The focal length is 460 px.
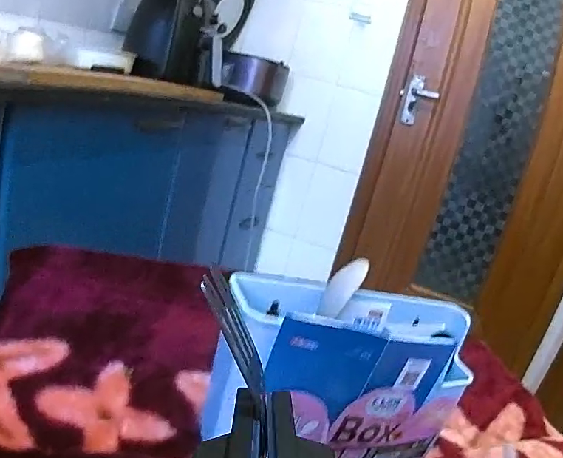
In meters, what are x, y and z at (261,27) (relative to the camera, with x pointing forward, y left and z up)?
(1.623, 0.069, 0.773)

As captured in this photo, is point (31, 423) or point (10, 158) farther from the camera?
point (10, 158)

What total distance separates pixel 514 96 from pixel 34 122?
145.7 cm

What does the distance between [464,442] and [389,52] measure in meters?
1.414

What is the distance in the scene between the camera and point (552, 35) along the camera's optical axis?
51.49 inches

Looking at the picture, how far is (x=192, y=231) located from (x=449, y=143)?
92.4 centimetres

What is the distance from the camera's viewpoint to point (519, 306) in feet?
4.948

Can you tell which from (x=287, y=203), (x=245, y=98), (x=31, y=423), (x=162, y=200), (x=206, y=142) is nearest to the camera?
(x=31, y=423)

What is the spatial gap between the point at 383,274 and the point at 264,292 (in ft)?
4.563

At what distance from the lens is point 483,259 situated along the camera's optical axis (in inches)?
60.40

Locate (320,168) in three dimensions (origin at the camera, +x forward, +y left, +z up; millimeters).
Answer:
(1664, -142, 223)

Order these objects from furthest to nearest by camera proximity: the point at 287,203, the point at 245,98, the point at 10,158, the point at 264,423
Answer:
the point at 287,203 → the point at 245,98 → the point at 10,158 → the point at 264,423

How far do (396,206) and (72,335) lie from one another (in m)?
1.367

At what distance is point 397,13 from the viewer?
147.2cm

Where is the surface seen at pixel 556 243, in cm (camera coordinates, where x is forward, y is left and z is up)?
(143.3, -99.2, -2.7)

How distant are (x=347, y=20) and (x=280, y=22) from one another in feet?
0.824

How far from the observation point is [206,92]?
3.217ft

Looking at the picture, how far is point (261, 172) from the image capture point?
1.492 m

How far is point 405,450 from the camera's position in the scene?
309 mm

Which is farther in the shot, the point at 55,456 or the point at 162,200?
the point at 162,200

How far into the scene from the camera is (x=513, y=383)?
1.567ft

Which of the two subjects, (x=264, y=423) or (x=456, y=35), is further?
(x=456, y=35)

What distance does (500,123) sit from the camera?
4.691ft
